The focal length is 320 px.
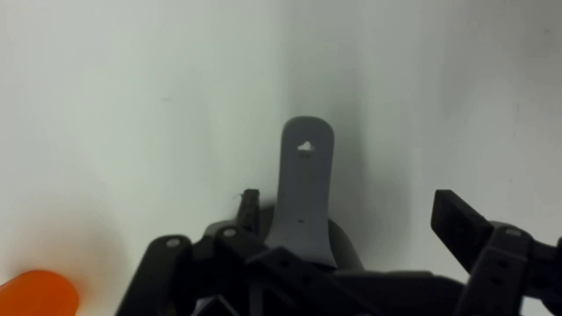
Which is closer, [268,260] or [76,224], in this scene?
[268,260]

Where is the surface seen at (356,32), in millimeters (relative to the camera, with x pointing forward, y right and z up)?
(198, 46, 78)

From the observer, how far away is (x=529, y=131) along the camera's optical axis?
22.9 cm

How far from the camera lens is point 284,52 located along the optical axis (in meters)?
0.200

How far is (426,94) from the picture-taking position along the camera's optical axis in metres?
0.215

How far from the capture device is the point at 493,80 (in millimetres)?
215

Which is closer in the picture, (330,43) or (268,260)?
(268,260)

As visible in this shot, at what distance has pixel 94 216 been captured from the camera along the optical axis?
9.03 inches

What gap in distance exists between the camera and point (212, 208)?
0.768 ft

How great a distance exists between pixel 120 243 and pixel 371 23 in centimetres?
23.2

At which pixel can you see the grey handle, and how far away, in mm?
(306, 188), 153 mm

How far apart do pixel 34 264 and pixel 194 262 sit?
0.677 feet

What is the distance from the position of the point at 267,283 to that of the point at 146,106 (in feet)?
0.520

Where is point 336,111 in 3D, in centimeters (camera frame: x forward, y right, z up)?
(21.5, 3.6, 3.2)

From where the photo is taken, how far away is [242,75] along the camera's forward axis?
203 mm

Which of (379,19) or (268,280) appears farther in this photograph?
(379,19)

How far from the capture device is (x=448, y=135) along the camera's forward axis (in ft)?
0.743

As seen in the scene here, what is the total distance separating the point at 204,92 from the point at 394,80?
0.123 m
